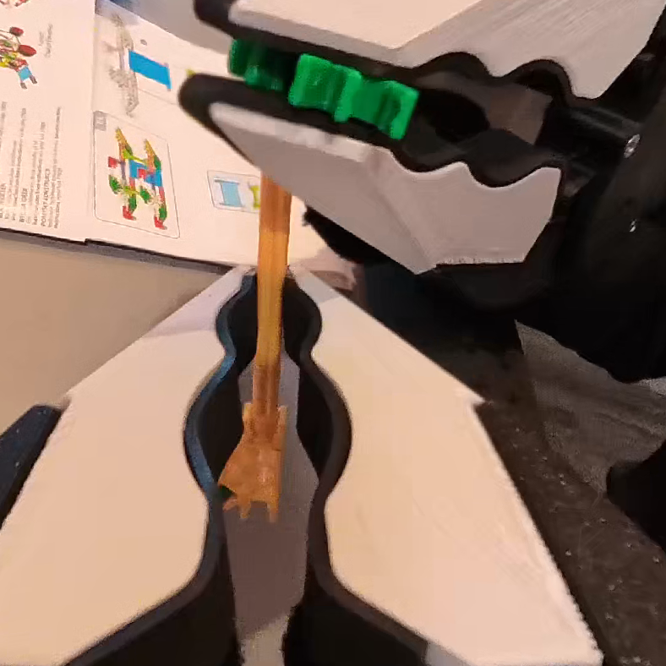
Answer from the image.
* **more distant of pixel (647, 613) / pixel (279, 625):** pixel (279, 625)
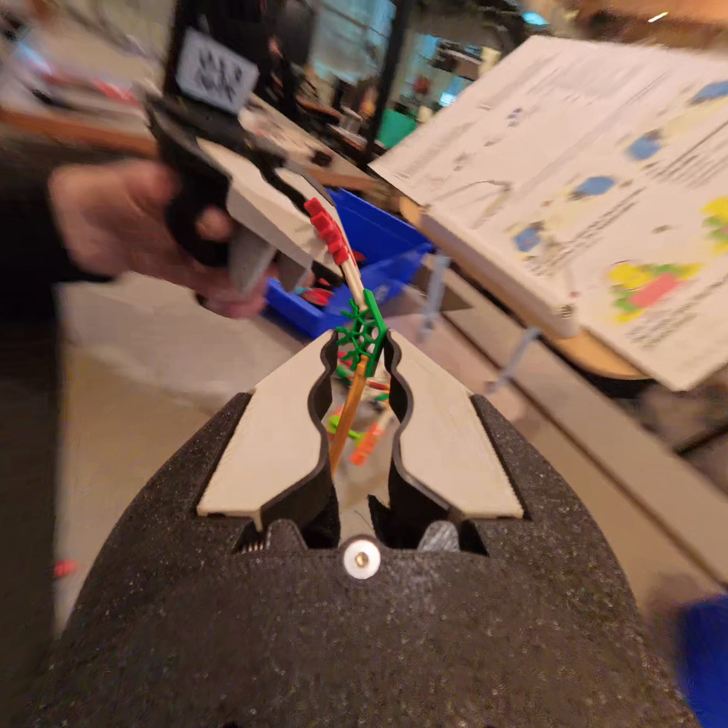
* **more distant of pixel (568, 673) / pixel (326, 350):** pixel (326, 350)
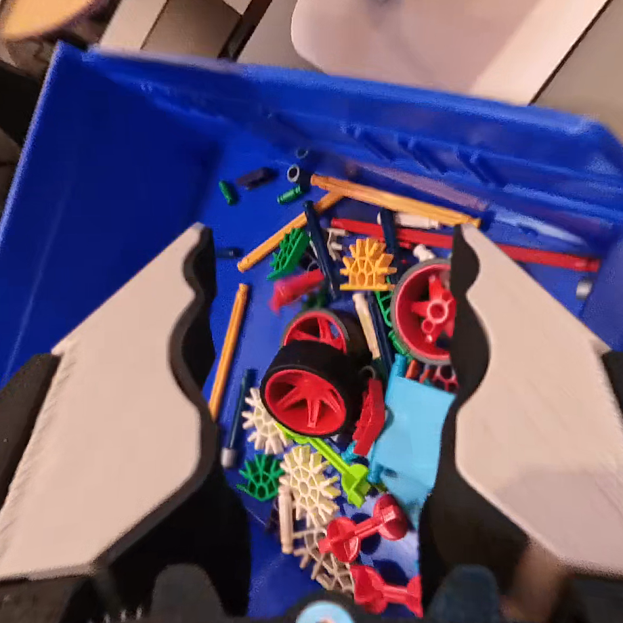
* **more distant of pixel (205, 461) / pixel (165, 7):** pixel (165, 7)
